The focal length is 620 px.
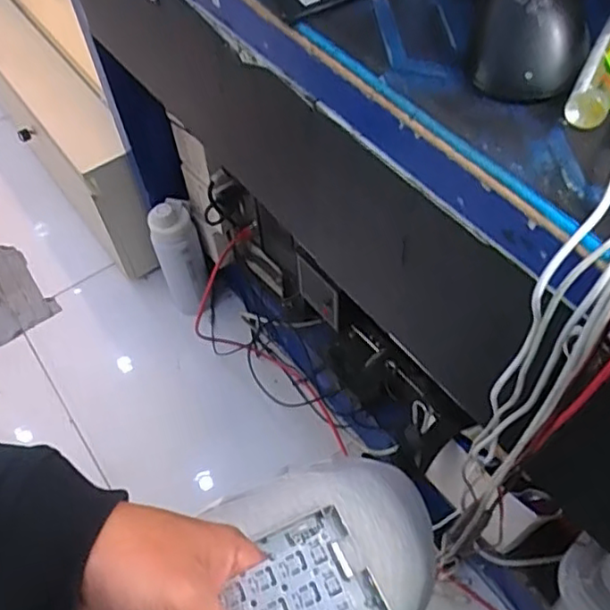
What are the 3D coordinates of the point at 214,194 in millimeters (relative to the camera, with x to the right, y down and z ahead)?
(-140, -171, 955)

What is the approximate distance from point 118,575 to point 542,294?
242 millimetres

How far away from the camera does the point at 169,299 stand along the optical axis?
1233 millimetres

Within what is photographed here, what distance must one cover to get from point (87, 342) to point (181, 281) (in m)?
0.299

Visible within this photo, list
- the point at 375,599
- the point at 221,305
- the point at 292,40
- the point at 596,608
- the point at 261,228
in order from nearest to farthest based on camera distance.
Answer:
the point at 375,599 → the point at 292,40 → the point at 596,608 → the point at 261,228 → the point at 221,305

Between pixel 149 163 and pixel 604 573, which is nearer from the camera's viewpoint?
pixel 604 573

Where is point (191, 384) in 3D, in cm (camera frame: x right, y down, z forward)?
(-25.1, 17.5, 136.5)

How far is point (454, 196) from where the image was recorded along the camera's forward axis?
1.161 feet

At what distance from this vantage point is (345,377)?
0.971m

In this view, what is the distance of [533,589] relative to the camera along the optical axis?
83.3cm

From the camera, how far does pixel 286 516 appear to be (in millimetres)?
414

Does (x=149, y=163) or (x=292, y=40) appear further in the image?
(x=149, y=163)

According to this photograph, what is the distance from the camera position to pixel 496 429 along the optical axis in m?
0.428

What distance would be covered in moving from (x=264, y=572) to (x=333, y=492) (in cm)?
11.1

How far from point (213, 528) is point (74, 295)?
104.8 centimetres

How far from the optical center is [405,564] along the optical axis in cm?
40.8

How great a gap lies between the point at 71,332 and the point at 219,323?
0.318 metres

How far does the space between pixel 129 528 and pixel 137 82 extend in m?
0.679

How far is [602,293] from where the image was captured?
29.2 centimetres

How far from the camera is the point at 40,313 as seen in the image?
4.162 feet

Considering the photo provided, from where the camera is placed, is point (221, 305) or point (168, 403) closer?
point (221, 305)

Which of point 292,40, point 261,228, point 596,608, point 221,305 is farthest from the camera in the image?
point 221,305

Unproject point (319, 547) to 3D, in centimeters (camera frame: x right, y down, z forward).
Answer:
(0.7, 12.3, 31.6)
